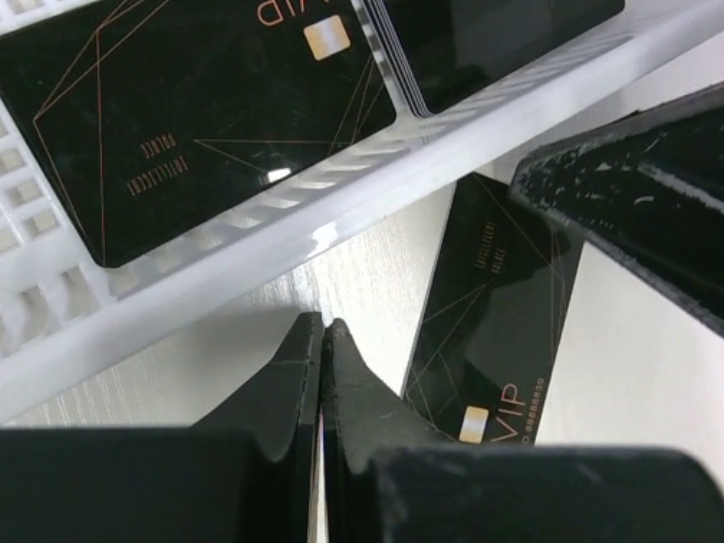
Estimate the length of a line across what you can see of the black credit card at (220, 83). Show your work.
Physical span ≈ 8.6 cm
Endpoints: (37, 160), (359, 26)
Apparent span = √((359 - 37)² + (160 - 26)²) = 349 px
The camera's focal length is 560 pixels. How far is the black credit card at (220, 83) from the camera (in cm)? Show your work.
Distance from the camera = focal length × physical span / apparent span = 560 × 8.6 / 349 = 13.8 cm
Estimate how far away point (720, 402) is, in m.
0.214
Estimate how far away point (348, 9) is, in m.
0.145
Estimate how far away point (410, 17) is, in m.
0.150
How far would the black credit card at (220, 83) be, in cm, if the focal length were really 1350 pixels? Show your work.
Distance from the camera = focal length × physical span / apparent span = 1350 × 8.6 / 349 = 33.3 cm
